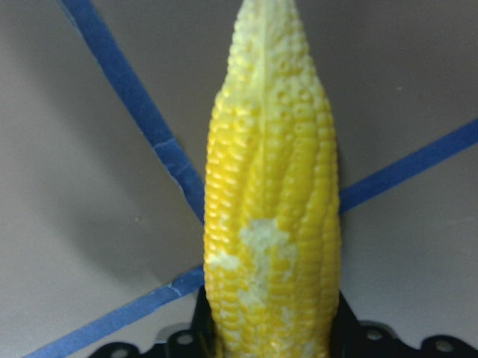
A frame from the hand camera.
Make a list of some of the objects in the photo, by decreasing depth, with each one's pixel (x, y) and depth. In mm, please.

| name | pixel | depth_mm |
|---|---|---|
| blue tape | [187, 283] | 160 |
| blue tape | [464, 136] | 148 |
| blue tape | [82, 15] | 126 |

